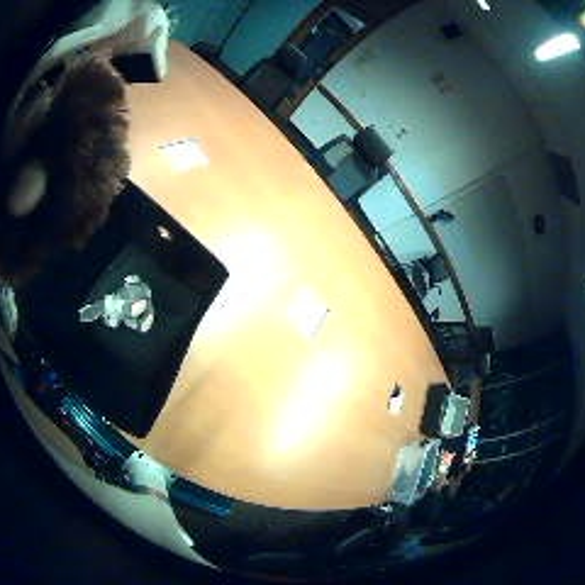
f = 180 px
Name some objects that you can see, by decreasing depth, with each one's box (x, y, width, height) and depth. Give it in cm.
- black office chair: [410, 254, 38, 43], 260.3 cm
- black office chair: [319, 127, 73, 75], 123.4 cm

